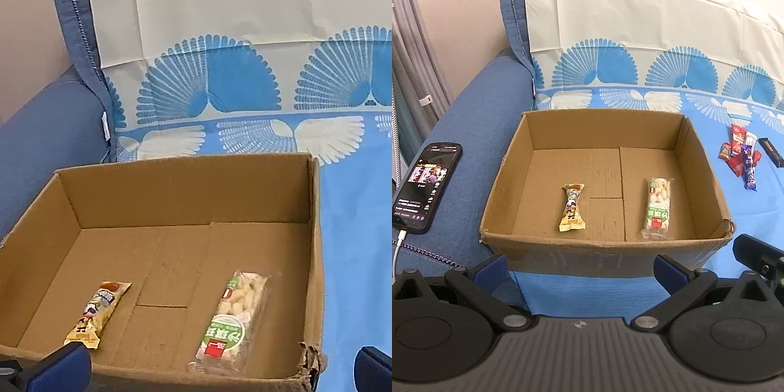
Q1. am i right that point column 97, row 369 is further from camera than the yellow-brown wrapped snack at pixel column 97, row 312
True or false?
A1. False.

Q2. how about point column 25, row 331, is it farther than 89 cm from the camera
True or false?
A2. False.

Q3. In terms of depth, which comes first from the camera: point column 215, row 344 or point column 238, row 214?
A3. Point column 215, row 344.

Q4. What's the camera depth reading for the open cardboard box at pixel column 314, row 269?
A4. 31.6 cm.

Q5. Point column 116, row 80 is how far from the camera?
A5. 77.1 cm.

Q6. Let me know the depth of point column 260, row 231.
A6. 51.3 cm.

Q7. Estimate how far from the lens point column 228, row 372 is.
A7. 34.5 cm.

